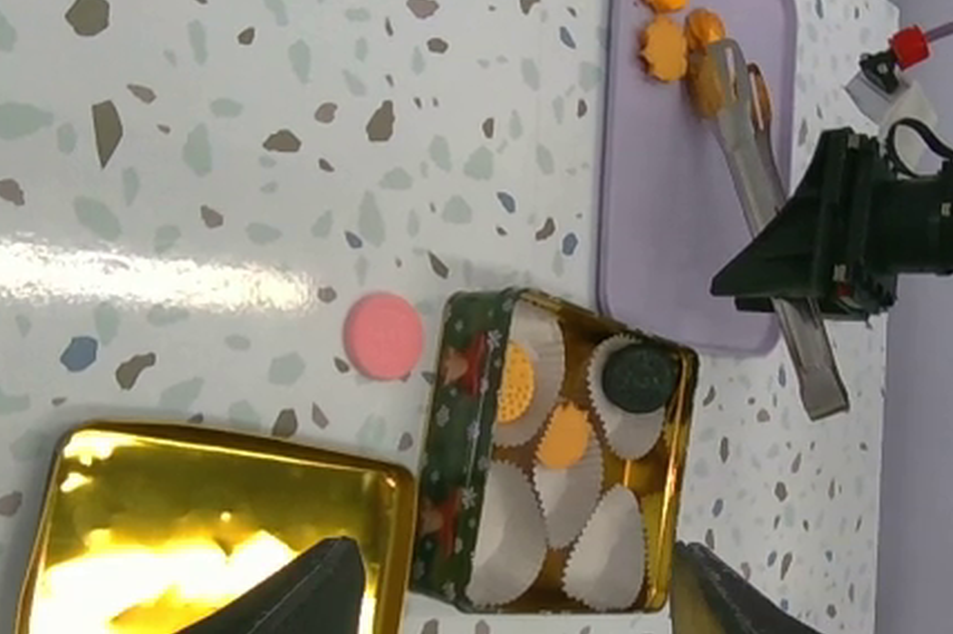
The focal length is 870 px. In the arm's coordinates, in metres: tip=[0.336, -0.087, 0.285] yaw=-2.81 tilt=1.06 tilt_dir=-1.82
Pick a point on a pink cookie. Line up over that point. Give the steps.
Pink cookie: pixel (384, 324)
Spot straight below the gripper: (51, 455)
Offset right in the picture ≈ 0.156 m
Offset up in the picture ≈ 0.059 m
Picture right, in the arm's axes = (cos(yaw), sin(yaw)) = (cos(-2.81), sin(-2.81)) = (-0.946, -0.326)
Picture up, in the arm's axes = (-sin(yaw), cos(yaw)) = (0.326, -0.946)
Move = offset right × picture right + offset up × picture up = 0.156 × (-0.946, -0.326) + 0.059 × (0.326, -0.946) = (-0.128, -0.107) m
Goal = tip + move = (0.336, -0.087) + (-0.128, -0.107) = (0.208, -0.194) m
Length of the move = √((-0.128)² + (-0.107)²) = 0.167 m
Lined up before the move (within 0.02 m)? 0.167 ≥ 0.02, so no
